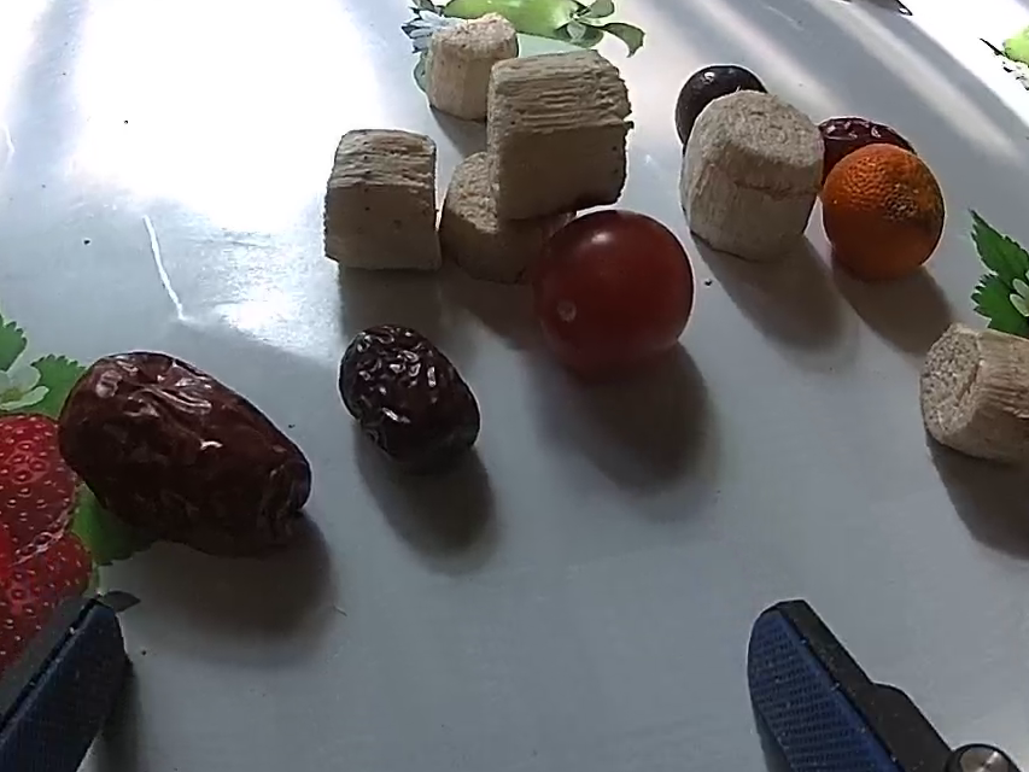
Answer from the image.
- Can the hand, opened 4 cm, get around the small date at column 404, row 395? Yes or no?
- yes
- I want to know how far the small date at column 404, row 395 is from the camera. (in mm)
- It's about 119 mm away.
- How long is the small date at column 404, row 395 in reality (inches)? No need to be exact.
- My estimate is 1 in.
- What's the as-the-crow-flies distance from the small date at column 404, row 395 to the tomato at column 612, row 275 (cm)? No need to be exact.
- That's roughly 4 cm.
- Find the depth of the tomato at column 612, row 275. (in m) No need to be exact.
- It's roughly 0.12 m from the lens.
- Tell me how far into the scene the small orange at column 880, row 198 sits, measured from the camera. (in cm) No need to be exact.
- I'd estimate 14 cm.
